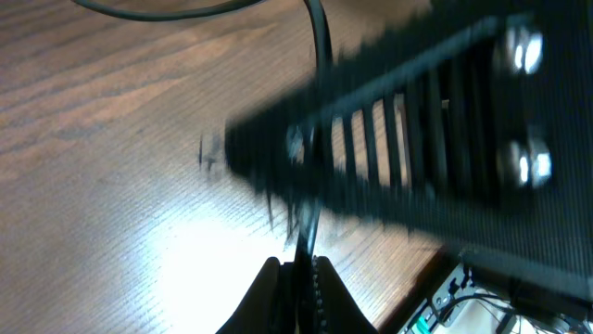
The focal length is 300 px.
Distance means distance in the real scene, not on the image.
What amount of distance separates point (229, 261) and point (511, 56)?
11.05 inches

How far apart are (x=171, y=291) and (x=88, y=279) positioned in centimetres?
6.6

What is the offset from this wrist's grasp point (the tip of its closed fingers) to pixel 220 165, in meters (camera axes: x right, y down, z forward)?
(-0.071, -0.035, 0.183)

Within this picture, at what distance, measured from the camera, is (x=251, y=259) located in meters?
0.301

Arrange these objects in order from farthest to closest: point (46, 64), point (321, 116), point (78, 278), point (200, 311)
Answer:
point (200, 311), point (78, 278), point (46, 64), point (321, 116)

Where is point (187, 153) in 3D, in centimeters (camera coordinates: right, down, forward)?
(-9.8, -1.2, 26.4)

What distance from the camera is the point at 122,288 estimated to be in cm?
24.8

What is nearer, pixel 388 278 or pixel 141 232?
pixel 141 232

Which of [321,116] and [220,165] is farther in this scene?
[220,165]

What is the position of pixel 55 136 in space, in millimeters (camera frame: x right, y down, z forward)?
(-179, -22, 219)

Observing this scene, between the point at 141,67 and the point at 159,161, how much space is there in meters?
0.078

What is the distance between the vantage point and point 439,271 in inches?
17.10

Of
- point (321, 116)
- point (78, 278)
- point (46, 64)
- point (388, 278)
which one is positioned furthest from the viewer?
point (388, 278)

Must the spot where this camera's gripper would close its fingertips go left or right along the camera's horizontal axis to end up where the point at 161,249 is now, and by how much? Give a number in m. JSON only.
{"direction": "left", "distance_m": 0.118}

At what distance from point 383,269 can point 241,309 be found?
0.363 m

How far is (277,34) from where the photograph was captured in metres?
0.293

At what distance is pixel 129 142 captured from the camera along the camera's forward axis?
24.2 centimetres

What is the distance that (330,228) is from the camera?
13.53 inches

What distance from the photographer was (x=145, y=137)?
247 millimetres

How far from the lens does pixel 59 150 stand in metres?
0.220

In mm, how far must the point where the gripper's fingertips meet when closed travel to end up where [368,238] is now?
296

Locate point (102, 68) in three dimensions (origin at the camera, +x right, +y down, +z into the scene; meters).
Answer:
(-0.151, -0.076, 0.229)

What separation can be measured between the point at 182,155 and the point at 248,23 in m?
0.136

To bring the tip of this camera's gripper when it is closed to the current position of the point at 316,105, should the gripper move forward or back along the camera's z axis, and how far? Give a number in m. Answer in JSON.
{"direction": "back", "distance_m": 0.029}

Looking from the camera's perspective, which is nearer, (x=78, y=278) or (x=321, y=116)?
(x=321, y=116)

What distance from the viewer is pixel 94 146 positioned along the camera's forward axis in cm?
23.0

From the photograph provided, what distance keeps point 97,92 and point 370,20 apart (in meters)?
0.286
